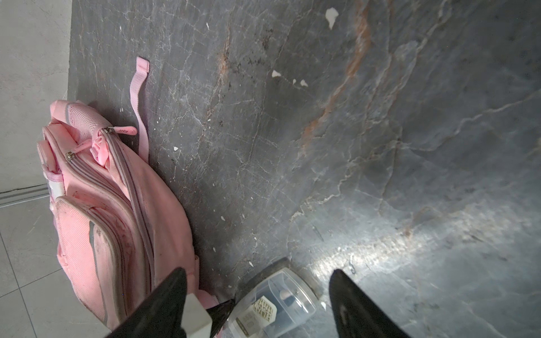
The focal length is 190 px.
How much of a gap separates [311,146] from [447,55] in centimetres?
8.3

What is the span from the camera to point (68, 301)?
0.627 meters

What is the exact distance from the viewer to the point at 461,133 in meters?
0.099

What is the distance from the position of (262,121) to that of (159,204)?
176 mm

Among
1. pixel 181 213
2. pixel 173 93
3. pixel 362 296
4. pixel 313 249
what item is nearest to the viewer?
pixel 362 296

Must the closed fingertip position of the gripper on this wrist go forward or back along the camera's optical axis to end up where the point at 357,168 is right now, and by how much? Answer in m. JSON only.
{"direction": "forward", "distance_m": 0.035}

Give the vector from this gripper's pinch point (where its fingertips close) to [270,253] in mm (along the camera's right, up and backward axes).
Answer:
(8, -28, -95)

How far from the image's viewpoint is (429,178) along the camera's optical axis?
0.110 meters

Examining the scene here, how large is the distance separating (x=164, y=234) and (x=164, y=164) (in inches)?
3.51

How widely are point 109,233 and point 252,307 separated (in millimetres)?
199

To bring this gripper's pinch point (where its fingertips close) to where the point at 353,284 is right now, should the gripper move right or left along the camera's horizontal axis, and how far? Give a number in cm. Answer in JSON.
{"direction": "right", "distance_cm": 3.6}

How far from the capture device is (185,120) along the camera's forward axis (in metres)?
0.222

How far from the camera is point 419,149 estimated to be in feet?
0.359

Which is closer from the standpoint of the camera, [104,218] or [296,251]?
[296,251]

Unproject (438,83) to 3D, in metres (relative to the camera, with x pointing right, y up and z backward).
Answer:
(0.093, 0.042, -0.100)

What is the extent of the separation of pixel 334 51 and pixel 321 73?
0.55 inches

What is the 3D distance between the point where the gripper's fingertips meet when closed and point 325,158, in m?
0.087

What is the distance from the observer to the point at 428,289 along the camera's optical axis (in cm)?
12.1

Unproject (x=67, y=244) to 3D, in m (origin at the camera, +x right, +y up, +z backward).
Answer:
(-0.294, -0.106, -0.287)

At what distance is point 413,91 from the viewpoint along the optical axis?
106mm

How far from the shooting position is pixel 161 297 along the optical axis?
78mm

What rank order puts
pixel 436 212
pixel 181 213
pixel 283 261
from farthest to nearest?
1. pixel 181 213
2. pixel 283 261
3. pixel 436 212

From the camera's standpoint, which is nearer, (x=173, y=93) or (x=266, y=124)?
(x=266, y=124)

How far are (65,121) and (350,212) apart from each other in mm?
448

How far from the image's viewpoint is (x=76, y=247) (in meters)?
0.278

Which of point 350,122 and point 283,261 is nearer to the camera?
point 350,122

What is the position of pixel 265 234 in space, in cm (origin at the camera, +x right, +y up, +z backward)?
(0.4, -6.1, -18.9)
